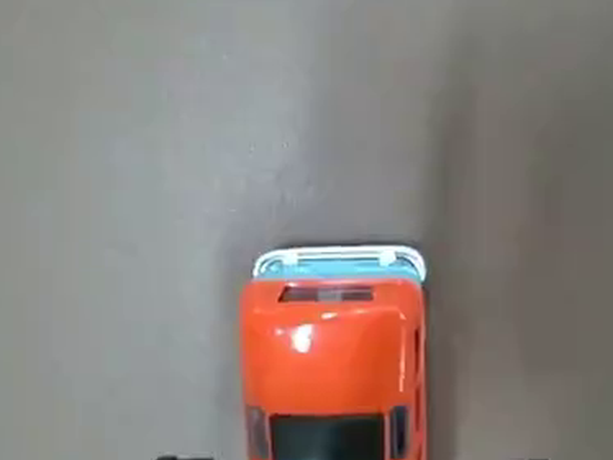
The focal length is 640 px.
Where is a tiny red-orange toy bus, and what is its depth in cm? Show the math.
Pixel: (333, 316)
Edge pixels: (249, 454), (424, 452)
Size in the image = sqrt((424 - 249)^2 + (454 - 452)^2) = 175 px
True size ≈ 4.6 cm
Distance from the camera = focal length * true size / size in the image = 640 * 4.6 / 175 = 16.8 cm
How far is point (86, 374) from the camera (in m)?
0.21
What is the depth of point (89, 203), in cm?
19.6
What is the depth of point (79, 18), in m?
0.18
